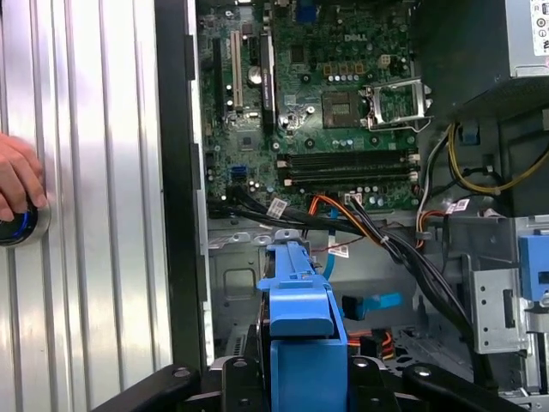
From the lens, point (291, 330) is about 0.100m away.
From the lens, point (530, 259) is about 0.241m away.
From the lens, point (324, 298) is about 0.109m away.
From the lens, point (253, 321) is about 0.397m away.
From the lens, point (337, 145) is about 0.394m away.
From the lens, point (418, 203) is about 0.395m away.
